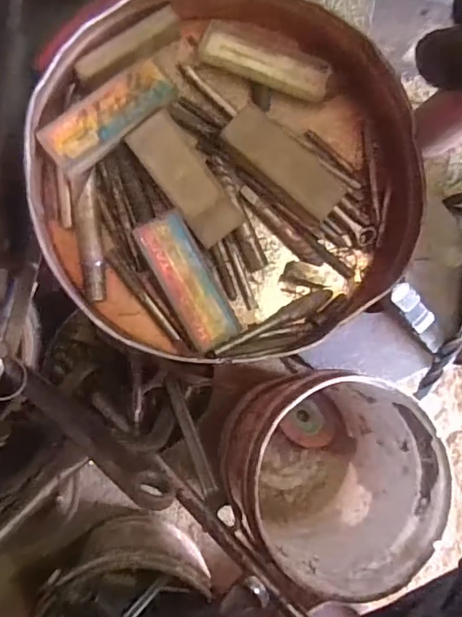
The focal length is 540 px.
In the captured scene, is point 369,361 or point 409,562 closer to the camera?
point 409,562

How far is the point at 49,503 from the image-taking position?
0.618m

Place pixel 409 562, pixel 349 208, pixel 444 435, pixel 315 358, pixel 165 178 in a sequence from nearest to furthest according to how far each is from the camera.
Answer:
pixel 165 178 → pixel 349 208 → pixel 409 562 → pixel 315 358 → pixel 444 435

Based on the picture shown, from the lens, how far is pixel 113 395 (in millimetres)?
651

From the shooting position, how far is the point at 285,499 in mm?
685

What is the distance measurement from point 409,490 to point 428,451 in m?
0.056

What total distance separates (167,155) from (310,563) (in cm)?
44.9

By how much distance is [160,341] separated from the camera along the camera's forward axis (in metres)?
0.303

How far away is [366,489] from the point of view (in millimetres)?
644

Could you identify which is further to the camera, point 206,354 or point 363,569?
point 363,569

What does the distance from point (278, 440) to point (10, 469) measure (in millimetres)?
309

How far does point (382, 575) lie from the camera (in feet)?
1.747

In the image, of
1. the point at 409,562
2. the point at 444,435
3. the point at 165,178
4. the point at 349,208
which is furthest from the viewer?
the point at 444,435

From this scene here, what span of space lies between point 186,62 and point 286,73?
0.060 m

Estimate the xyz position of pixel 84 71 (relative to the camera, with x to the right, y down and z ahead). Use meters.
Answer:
(-0.079, -0.127, 0.279)

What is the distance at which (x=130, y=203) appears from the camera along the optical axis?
299 mm

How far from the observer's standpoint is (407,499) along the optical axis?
1.927 feet

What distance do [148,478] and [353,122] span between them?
10.28 inches

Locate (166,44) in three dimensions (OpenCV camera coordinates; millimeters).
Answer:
(-37, -151, 298)

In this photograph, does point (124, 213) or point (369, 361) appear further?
point (369, 361)

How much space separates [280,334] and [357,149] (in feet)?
0.398

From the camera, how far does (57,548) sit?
0.610 meters

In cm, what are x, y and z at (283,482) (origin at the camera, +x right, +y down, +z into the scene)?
(6.2, 20.9, 67.1)
